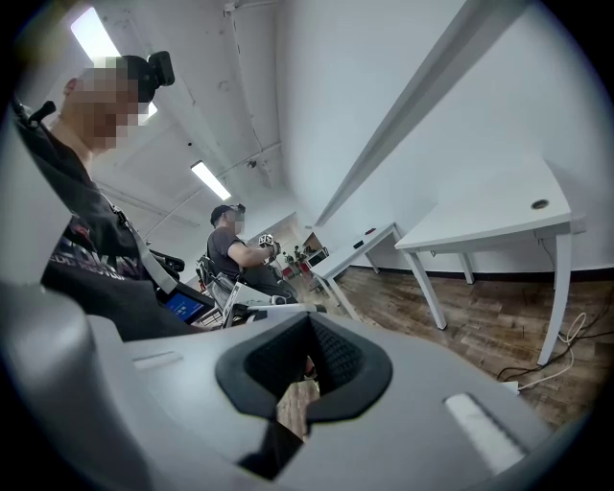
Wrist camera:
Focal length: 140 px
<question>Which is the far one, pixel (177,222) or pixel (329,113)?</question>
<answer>Pixel (177,222).</answer>
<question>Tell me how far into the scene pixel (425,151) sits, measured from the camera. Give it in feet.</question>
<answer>2.4 feet.</answer>
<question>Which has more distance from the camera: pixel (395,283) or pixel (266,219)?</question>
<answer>Pixel (266,219).</answer>
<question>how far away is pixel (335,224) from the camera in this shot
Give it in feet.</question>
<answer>9.8 feet.</answer>
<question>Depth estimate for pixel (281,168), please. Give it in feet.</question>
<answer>10.8 feet.</answer>
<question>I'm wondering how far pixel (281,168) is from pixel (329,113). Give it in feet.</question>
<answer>8.1 feet.</answer>
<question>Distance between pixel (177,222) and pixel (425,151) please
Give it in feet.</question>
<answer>15.2 feet.</answer>
